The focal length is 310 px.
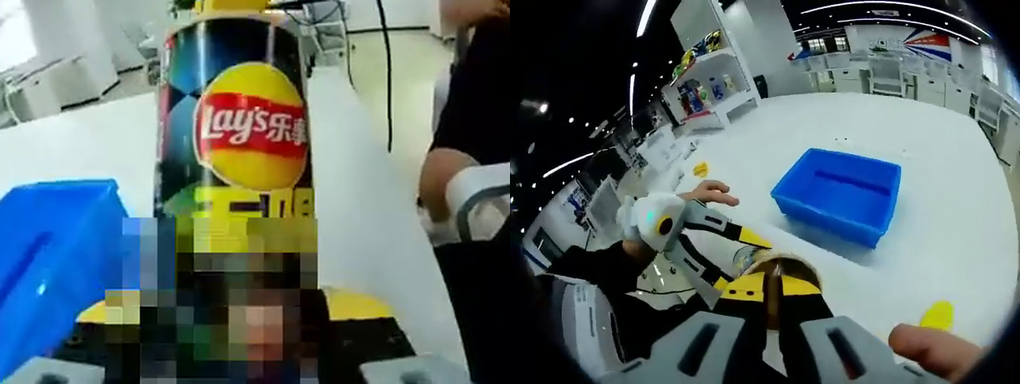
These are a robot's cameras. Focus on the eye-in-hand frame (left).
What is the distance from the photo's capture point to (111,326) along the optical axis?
0.262ft

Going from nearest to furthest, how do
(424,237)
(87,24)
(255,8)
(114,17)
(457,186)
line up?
1. (255,8)
2. (424,237)
3. (457,186)
4. (87,24)
5. (114,17)

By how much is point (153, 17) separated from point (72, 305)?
4.84 metres

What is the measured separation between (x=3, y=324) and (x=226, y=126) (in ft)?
1.05

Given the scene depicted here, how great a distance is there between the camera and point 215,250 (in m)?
0.08

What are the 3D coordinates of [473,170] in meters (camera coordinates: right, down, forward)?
(0.344, -0.020, 0.397)

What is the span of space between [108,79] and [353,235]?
452.7 centimetres

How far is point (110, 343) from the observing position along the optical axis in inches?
2.82

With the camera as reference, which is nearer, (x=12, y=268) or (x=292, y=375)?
(x=292, y=375)

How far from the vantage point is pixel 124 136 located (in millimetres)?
528

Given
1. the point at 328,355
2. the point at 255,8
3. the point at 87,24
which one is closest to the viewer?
the point at 328,355

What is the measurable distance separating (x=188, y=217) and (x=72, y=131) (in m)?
0.70

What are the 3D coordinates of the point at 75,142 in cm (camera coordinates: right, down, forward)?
(-37.9, -9.4, 56.4)

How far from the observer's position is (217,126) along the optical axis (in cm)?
8.0

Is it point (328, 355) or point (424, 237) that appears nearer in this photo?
point (328, 355)

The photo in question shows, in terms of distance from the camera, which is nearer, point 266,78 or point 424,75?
point 266,78

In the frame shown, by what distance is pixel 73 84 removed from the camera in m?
3.31

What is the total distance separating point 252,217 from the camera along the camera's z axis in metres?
0.08

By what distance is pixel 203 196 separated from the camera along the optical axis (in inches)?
3.21

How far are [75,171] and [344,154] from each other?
420 mm

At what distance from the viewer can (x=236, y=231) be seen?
0.08 meters

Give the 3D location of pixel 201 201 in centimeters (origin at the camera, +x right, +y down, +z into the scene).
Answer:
(-1.4, 0.3, 8.2)
